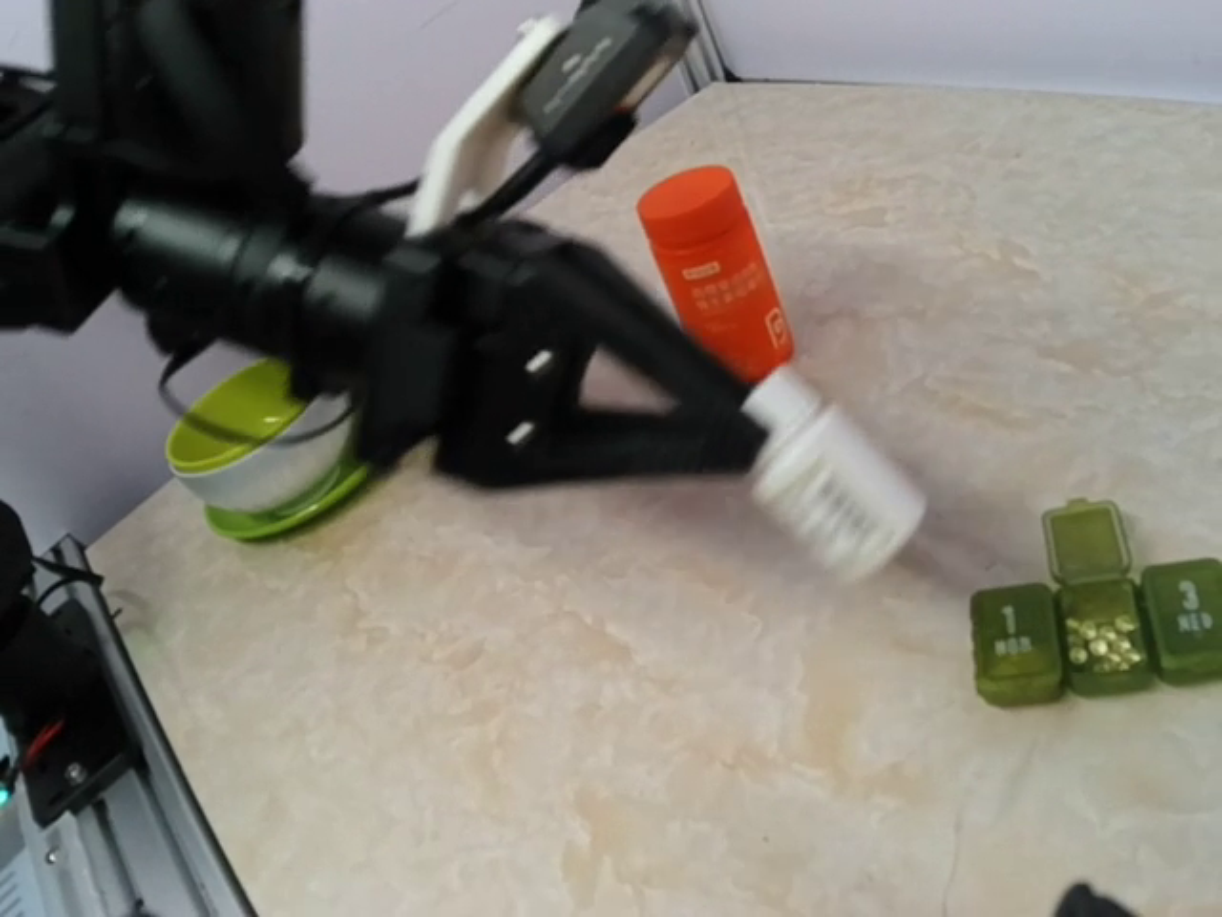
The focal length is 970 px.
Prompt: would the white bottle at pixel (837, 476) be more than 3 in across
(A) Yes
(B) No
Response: (B) No

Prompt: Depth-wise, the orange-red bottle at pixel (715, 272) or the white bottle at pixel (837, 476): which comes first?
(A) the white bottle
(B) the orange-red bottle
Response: (A) the white bottle

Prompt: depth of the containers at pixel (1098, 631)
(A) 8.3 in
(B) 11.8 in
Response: (B) 11.8 in

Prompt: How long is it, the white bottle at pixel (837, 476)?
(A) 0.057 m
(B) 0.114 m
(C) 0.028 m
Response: (A) 0.057 m

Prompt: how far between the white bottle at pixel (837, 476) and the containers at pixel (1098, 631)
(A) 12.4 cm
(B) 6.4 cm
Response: (A) 12.4 cm

